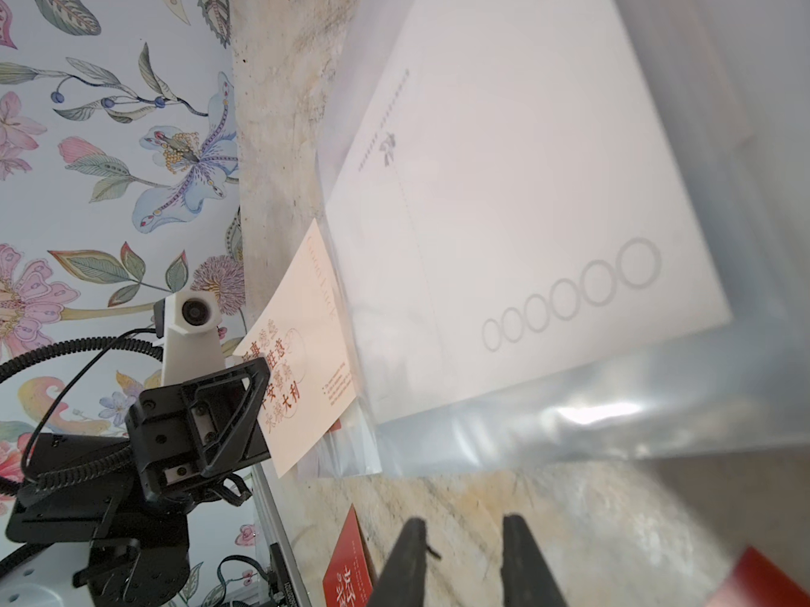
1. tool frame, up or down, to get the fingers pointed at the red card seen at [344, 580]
Down
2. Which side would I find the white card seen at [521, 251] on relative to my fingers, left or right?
Right
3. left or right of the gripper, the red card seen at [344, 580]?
Left
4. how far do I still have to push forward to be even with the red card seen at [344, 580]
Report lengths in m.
0.125 meters
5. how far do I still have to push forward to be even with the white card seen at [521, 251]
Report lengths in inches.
1.4 inches
